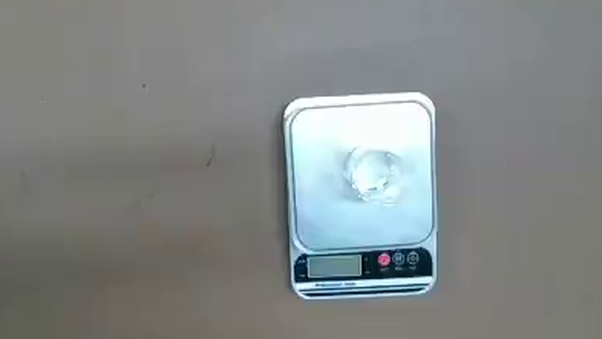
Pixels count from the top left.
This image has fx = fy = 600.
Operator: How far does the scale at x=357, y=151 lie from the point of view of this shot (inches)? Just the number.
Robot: 22.3
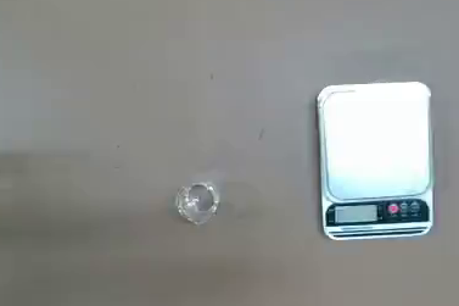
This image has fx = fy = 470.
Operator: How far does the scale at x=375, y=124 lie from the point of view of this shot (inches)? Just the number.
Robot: 23.7
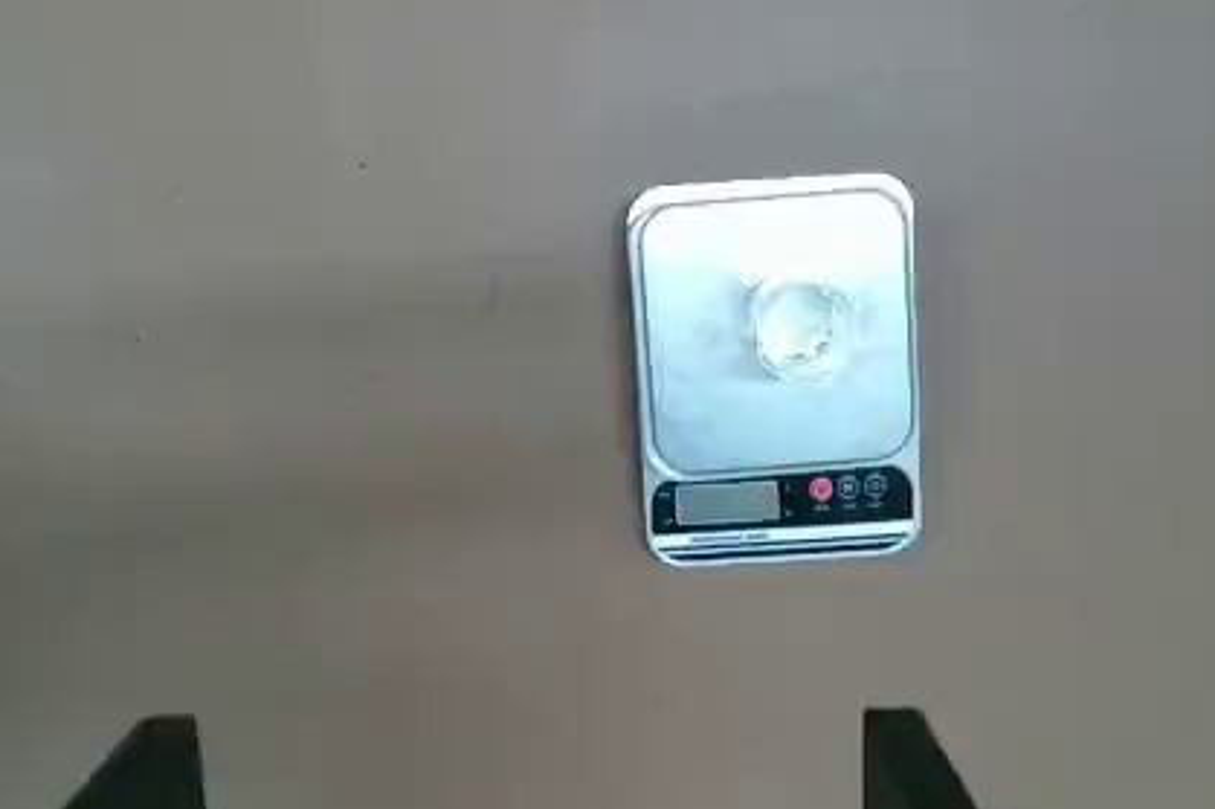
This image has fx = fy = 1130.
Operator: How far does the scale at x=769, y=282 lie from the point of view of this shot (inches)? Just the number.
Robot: 22.3
